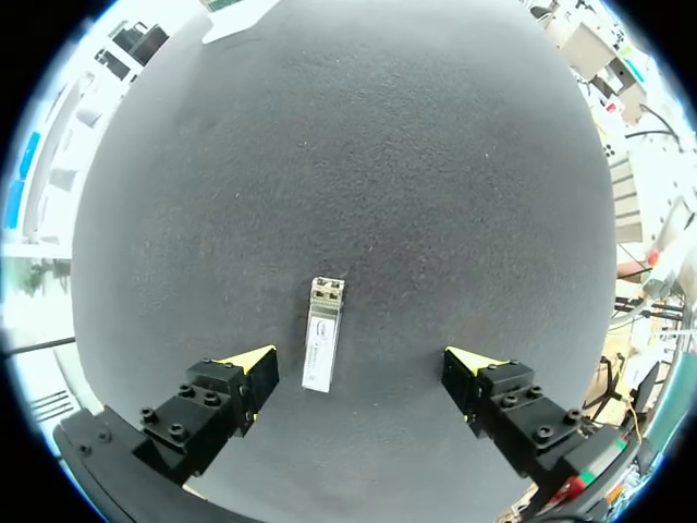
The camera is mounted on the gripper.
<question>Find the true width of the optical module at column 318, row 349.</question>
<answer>1.4 cm.</answer>
